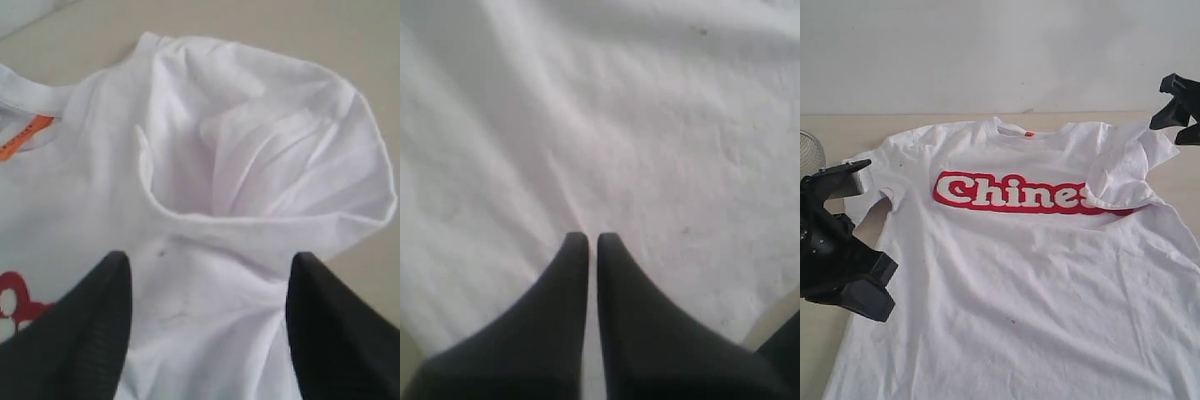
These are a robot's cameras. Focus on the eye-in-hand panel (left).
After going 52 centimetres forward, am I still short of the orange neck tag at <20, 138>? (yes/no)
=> no
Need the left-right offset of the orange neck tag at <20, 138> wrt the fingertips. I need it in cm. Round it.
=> 14 centimetres left
